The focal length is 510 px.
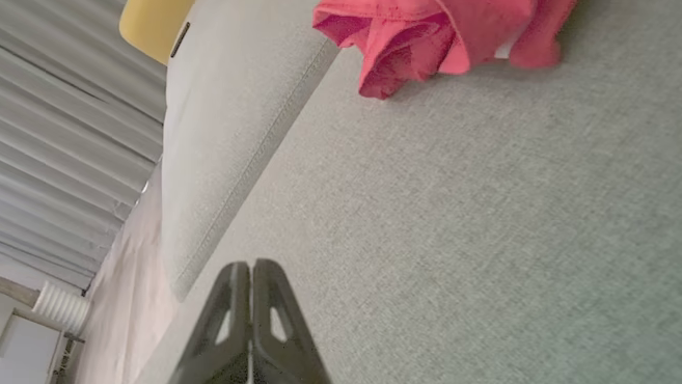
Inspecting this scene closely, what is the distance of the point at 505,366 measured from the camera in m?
0.169

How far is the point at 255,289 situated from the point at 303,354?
0.018 m

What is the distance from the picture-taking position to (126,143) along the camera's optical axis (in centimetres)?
372.4

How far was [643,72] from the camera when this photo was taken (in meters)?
0.186

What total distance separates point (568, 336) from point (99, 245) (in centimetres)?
431.1

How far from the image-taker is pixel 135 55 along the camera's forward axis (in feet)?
11.596

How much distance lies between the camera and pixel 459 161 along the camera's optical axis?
0.229m

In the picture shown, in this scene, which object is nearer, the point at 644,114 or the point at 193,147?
the point at 644,114

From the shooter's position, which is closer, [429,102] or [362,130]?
[429,102]

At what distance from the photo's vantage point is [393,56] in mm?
278

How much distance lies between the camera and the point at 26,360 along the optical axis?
8.357ft

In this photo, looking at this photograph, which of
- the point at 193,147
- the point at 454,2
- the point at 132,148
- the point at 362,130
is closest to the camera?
the point at 454,2

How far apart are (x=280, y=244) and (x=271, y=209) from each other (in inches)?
2.17

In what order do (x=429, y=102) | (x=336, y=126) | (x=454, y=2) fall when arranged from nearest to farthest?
(x=454, y=2)
(x=429, y=102)
(x=336, y=126)

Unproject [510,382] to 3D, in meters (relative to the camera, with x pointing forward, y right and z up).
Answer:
(0.165, 0.052, -0.059)

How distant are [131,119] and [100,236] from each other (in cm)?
101.0

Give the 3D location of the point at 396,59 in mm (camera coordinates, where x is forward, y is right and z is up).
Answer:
(279, 27, 68)

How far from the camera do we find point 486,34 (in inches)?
8.08

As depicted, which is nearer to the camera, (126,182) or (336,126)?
(336,126)

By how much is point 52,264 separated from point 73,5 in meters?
2.036

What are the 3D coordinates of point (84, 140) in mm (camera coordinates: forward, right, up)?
(3617, -1914, 401)

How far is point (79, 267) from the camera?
3.954 m

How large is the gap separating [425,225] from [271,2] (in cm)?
74.9
